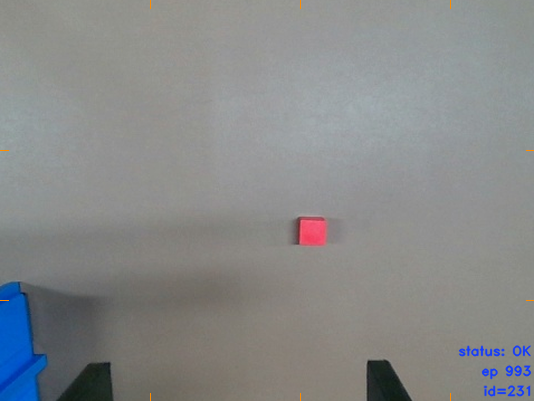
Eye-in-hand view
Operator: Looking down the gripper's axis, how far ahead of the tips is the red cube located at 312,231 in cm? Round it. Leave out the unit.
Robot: 43
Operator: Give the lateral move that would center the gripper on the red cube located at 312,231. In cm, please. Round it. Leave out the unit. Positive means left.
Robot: -8
